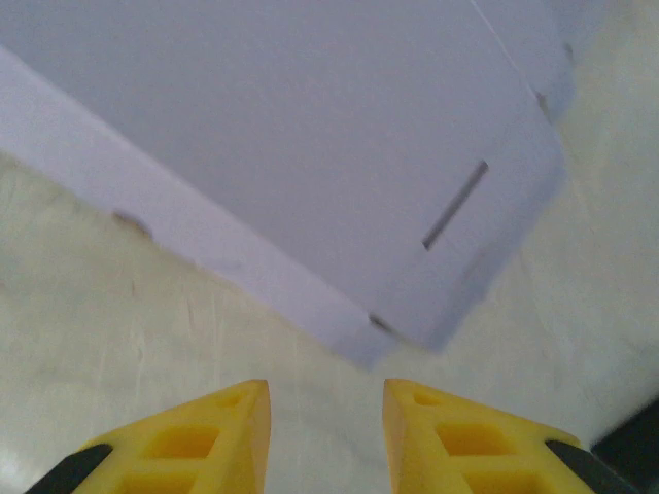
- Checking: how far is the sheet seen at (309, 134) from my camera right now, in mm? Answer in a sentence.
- The distance from the camera to the sheet seen at (309, 134) is 157 mm.
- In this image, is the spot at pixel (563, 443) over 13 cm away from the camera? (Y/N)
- N
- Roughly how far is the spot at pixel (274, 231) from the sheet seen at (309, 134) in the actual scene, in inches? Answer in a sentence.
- Measured point to point, the spot at pixel (274, 231) and the sheet seen at (309, 134) are 1.6 in apart.
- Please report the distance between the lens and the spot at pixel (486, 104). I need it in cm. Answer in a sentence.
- The range from the camera to the spot at pixel (486, 104) is 18.7 cm.
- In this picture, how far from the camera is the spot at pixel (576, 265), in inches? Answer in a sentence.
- The spot at pixel (576, 265) sits 10.4 in from the camera.
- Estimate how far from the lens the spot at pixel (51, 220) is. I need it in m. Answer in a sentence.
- Looking through the camera, the spot at pixel (51, 220) is about 0.139 m away.
